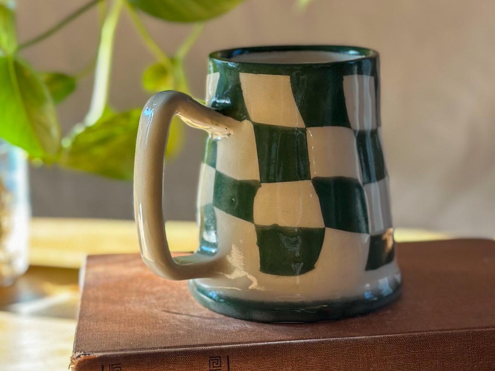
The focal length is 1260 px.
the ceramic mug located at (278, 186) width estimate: 0.112 m
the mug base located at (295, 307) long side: 0.081 m
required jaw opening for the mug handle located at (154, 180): 0.041 m
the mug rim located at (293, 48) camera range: 0.577 m
